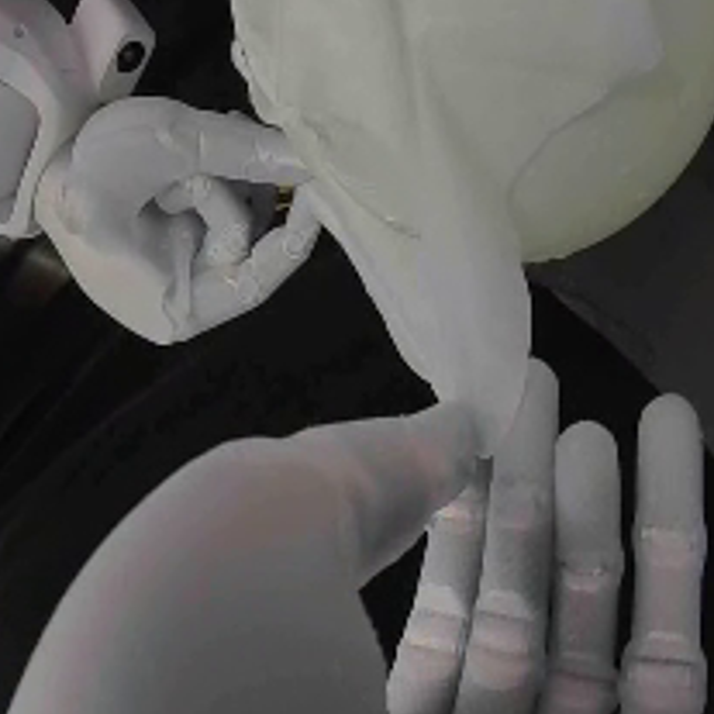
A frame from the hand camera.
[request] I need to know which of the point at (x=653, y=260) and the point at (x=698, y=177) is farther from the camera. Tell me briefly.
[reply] Farther: the point at (x=653, y=260)
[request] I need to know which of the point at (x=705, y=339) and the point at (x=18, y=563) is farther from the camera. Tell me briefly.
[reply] Farther: the point at (x=18, y=563)
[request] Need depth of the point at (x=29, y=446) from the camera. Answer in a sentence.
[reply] I'd say 116.6 centimeters.
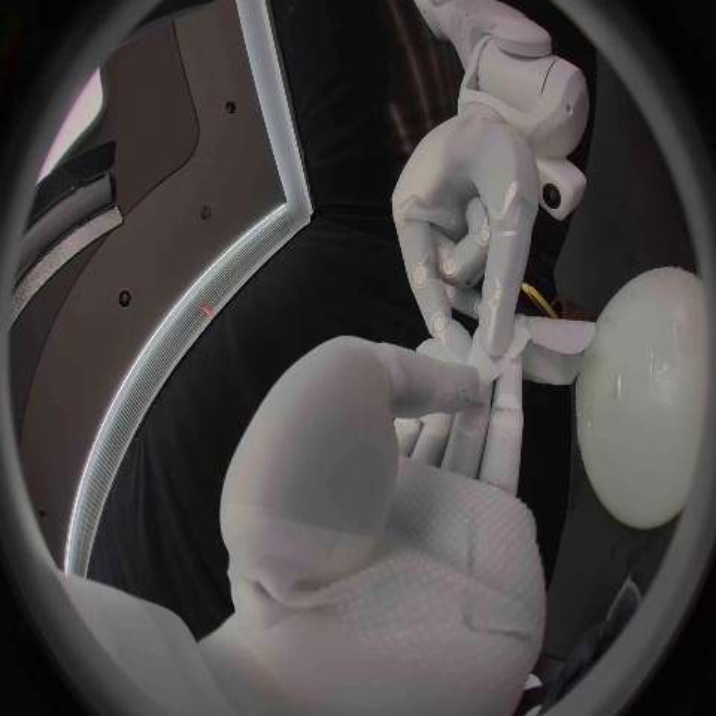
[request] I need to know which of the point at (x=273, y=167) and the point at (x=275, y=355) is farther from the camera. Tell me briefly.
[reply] Farther: the point at (x=273, y=167)
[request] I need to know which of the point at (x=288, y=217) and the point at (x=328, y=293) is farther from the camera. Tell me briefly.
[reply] Farther: the point at (x=288, y=217)
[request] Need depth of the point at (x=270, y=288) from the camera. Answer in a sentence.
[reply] I'd say 112.0 centimeters.
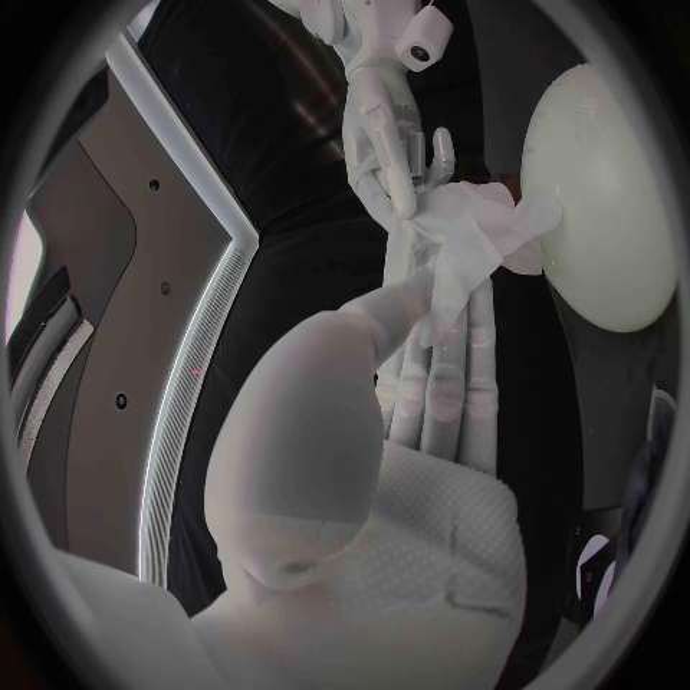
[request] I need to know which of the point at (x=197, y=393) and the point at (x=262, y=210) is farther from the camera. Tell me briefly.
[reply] Farther: the point at (x=262, y=210)
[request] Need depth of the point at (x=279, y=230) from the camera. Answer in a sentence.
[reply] I'd say 133.5 centimeters.
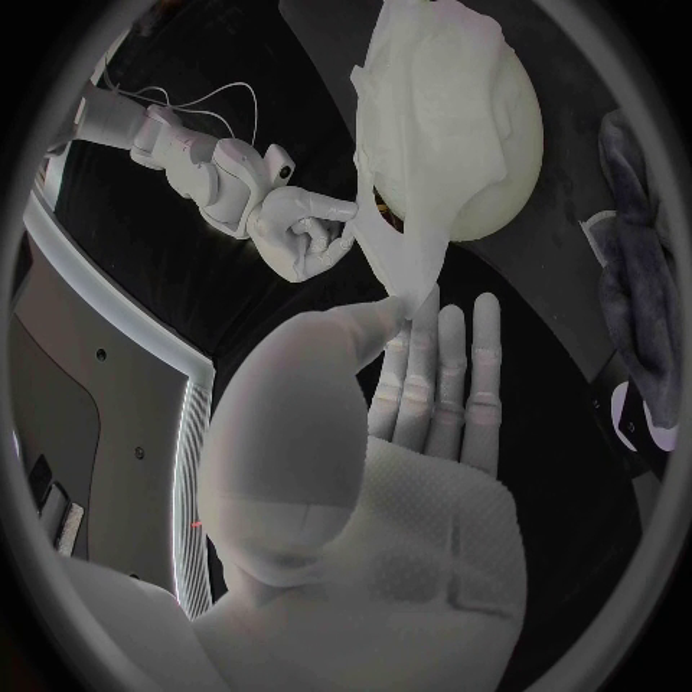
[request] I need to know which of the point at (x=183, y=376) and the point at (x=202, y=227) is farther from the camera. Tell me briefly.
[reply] Farther: the point at (x=183, y=376)
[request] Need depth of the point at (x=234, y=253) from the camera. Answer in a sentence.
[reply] I'd say 104.9 centimeters.
